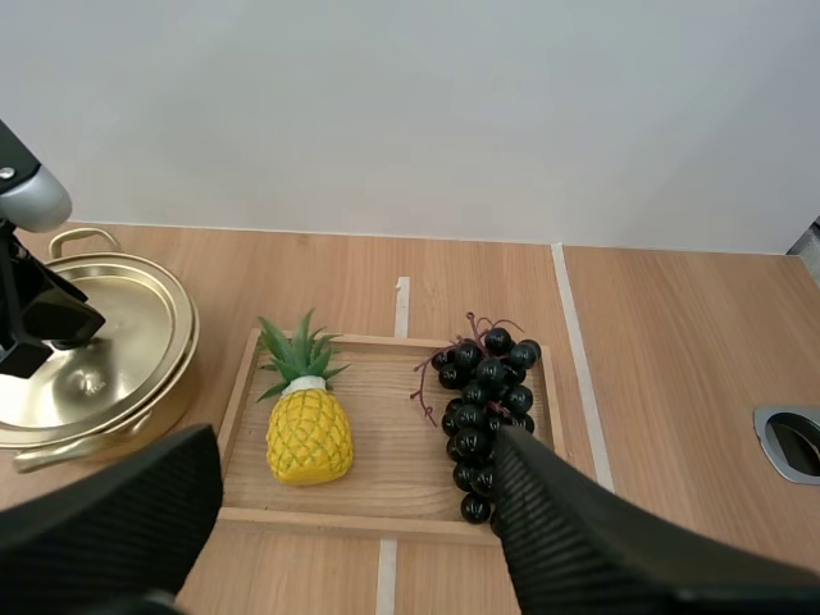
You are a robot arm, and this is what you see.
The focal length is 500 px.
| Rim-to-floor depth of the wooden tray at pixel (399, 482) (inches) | 0.6 |
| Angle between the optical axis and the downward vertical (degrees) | 38 |
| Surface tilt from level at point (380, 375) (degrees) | 1 |
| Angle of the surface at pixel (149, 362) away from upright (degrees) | 86 |
